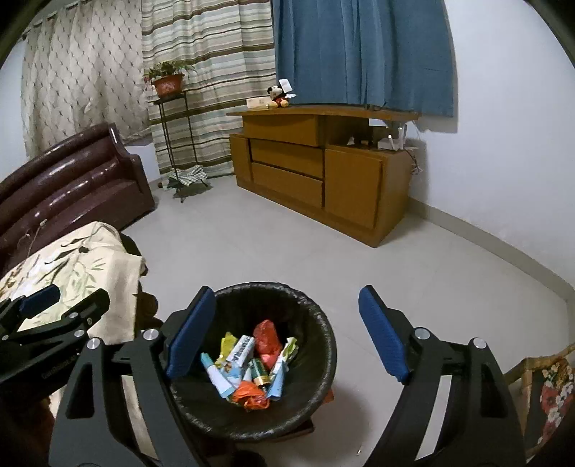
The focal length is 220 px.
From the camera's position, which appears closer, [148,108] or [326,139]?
[326,139]

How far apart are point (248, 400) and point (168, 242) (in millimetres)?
1329

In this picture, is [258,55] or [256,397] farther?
[258,55]

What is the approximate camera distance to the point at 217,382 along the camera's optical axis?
265 millimetres

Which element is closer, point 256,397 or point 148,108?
point 256,397

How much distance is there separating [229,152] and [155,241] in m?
1.207

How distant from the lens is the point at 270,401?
0.244 m

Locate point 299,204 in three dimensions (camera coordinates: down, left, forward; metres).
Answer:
(-0.180, -0.078, 1.443)

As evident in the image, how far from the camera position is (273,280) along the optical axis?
3.340 ft

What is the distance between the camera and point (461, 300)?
756 millimetres

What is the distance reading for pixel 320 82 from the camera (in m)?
1.379

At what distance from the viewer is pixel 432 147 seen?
3.579 feet

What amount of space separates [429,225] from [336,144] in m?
0.831

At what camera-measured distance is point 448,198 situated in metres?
1.141

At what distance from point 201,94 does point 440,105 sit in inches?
78.73

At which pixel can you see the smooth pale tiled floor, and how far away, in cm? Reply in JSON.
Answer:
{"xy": [287, 251], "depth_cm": 117.9}

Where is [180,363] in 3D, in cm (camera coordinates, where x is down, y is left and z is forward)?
(5.1, 4.1, 6.8)

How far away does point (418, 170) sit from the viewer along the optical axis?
3.681 ft
